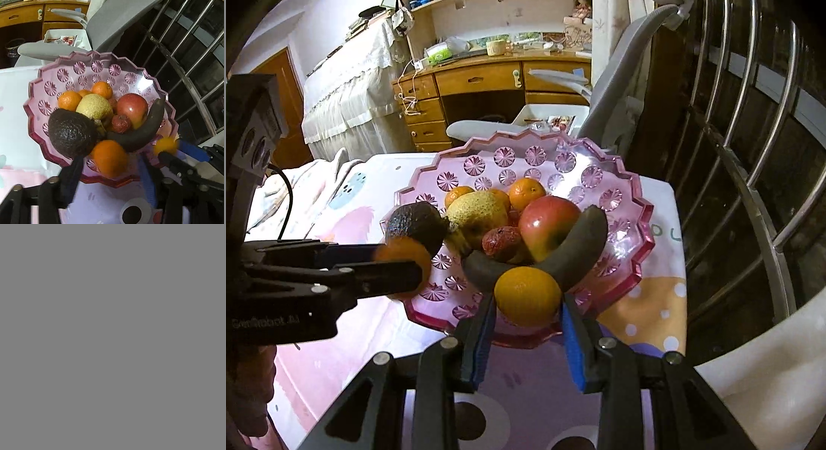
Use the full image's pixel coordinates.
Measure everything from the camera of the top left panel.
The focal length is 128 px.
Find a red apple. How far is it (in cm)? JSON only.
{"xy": [133, 109], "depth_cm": 21.4}
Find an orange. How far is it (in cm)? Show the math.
Pixel: (110, 158)
Edge pixels: (97, 169), (122, 147)
Apparent size = √((122 − 97)² + (169 − 147)²) = 33 px
Actual size ≈ 4.1 cm
Depth = focal length × actual size ÷ apparent size = 128 × 4.1 ÷ 33 = 15.9 cm
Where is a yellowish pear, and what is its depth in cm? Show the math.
Pixel: (94, 106)
Edge pixels: (81, 100), (111, 114)
Apparent size = √((111 − 81)² + (114 − 100)²) = 33 px
Actual size ≈ 5.1 cm
Depth = focal length × actual size ÷ apparent size = 128 × 5.1 ÷ 33 = 19.8 cm
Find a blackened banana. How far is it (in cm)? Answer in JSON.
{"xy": [141, 132], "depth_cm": 20.9}
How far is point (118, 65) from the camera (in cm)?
28.3
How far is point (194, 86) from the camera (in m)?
0.37
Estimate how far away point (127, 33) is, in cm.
61.9
